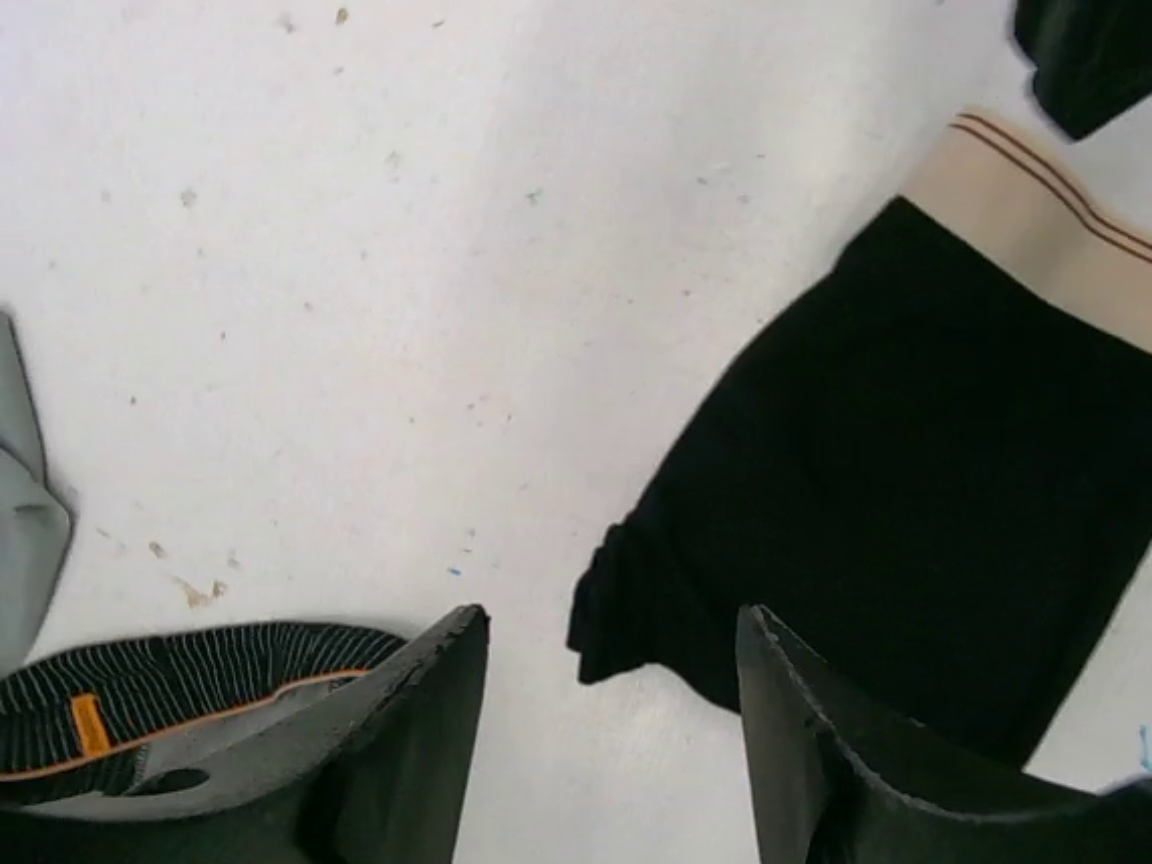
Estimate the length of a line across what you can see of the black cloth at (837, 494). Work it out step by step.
Actual span ≈ 16.5 cm
Edges: (697, 414), (1094, 640)
Span in the image = sqrt((1094 - 697)^2 + (640 - 414)^2) = 457 px
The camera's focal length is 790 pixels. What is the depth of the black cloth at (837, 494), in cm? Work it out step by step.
Distance from the camera = focal length * actual span / span in the image = 790 * 16.5 / 457 = 28.5 cm
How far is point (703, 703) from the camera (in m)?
0.314
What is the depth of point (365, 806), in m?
0.082
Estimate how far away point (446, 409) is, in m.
0.340
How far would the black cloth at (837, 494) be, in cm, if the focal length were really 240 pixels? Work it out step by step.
Distance from the camera = focal length * actual span / span in the image = 240 * 16.5 / 457 = 8.7 cm
